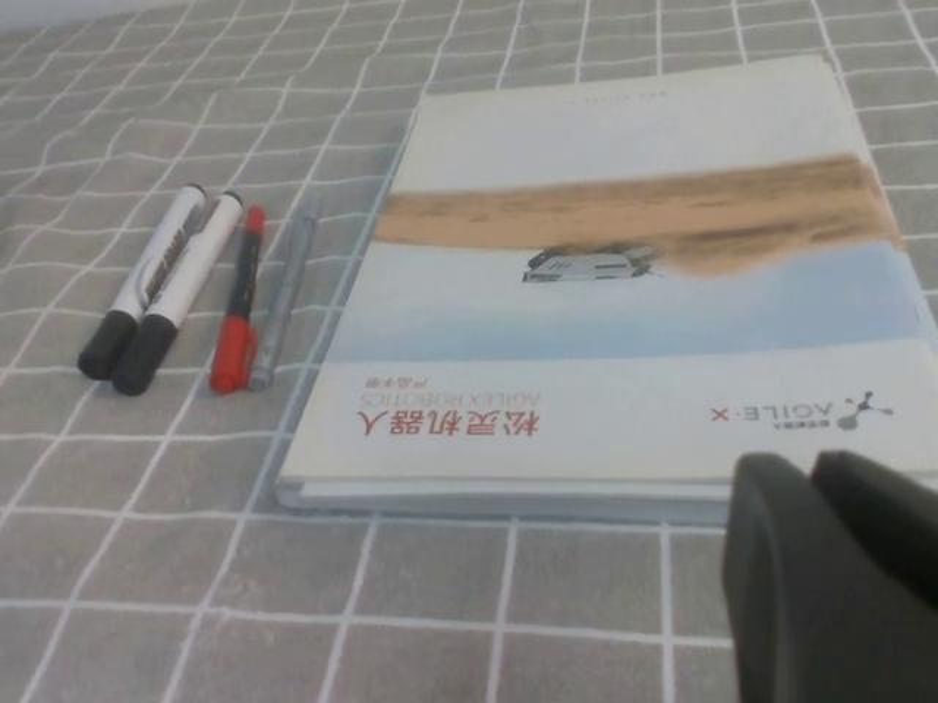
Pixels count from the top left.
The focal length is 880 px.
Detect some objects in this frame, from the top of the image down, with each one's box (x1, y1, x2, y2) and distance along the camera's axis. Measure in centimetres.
white book: [277, 56, 938, 523]; 34.3 cm
white and black marker: [78, 185, 207, 381]; 38.2 cm
white and black marker: [111, 192, 243, 395]; 38.8 cm
gray pen: [249, 201, 318, 391]; 44.4 cm
red marker pen: [210, 207, 265, 394]; 37.2 cm

